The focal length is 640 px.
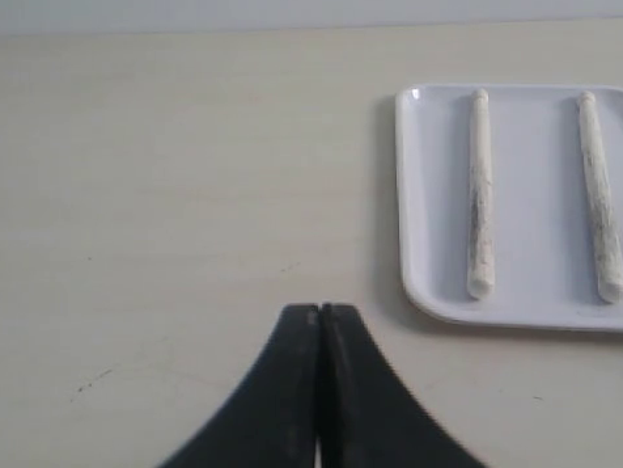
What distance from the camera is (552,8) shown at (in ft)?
2.12

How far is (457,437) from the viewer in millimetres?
304

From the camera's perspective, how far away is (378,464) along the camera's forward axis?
0.07 metres

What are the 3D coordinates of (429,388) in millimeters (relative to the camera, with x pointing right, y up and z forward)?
(58, -75, 324)

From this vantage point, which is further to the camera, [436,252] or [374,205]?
[374,205]

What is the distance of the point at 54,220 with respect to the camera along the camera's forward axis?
17.11 inches

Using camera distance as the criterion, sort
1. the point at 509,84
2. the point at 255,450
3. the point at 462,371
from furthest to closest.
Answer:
1. the point at 509,84
2. the point at 462,371
3. the point at 255,450

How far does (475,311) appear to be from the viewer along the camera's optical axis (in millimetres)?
357

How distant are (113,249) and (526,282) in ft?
0.83

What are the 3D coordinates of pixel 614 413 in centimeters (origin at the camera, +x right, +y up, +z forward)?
(14.2, -8.3, 31.1)

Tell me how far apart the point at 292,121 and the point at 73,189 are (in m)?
0.18

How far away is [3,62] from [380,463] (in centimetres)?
66.6

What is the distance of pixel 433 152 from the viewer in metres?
0.48

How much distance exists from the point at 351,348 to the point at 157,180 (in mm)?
390

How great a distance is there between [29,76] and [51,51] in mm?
56

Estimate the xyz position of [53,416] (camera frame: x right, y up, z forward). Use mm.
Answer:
(-124, -86, 322)

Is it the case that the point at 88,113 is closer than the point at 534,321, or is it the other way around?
the point at 534,321

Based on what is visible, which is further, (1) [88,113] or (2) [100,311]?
(1) [88,113]

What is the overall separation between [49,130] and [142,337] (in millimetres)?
249

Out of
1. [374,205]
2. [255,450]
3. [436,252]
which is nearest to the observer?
[255,450]

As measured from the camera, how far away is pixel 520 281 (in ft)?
1.23

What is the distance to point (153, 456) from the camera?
303 mm

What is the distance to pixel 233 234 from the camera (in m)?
0.42
